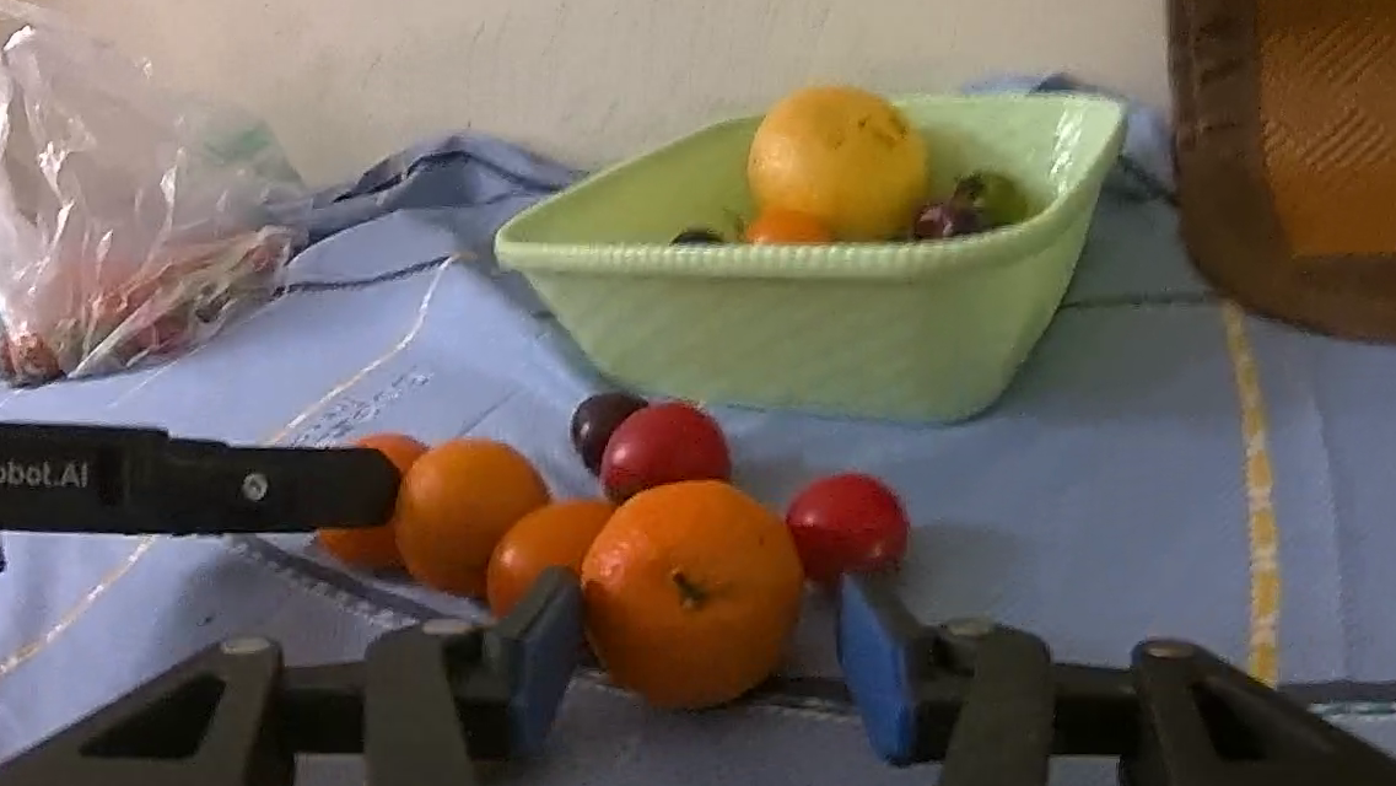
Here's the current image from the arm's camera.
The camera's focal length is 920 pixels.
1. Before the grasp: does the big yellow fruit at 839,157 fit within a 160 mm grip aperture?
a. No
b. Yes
b. Yes
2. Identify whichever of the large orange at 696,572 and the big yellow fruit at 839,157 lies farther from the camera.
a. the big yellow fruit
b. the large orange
a. the big yellow fruit
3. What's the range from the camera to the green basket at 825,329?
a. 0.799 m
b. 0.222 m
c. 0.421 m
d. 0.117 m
b. 0.222 m
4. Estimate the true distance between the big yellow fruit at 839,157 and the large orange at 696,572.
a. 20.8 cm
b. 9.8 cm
a. 20.8 cm
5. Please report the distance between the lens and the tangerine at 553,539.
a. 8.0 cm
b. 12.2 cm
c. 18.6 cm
c. 18.6 cm
